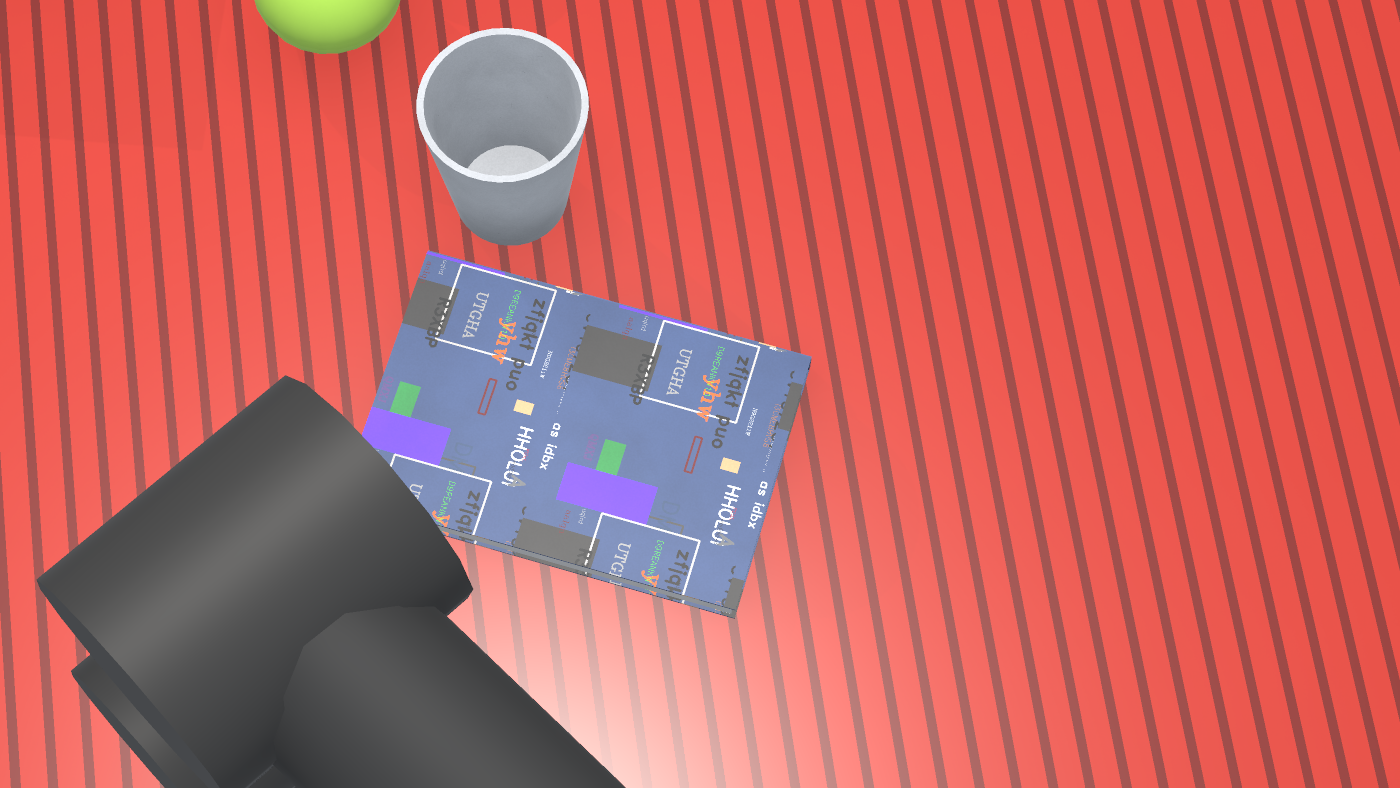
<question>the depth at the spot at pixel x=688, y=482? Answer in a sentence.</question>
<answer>Its depth is about 1.24 m.</answer>
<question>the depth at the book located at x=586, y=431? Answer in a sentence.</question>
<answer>Its depth is about 1.25 m.</answer>
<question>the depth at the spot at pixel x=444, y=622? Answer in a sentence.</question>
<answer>Its depth is about 0.80 m.</answer>
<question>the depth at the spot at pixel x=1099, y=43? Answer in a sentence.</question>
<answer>Its depth is about 1.34 m.</answer>
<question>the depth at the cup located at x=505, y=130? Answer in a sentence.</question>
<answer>Its depth is about 1.30 m.</answer>
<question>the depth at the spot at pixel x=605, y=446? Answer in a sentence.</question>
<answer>Its depth is about 1.25 m.</answer>
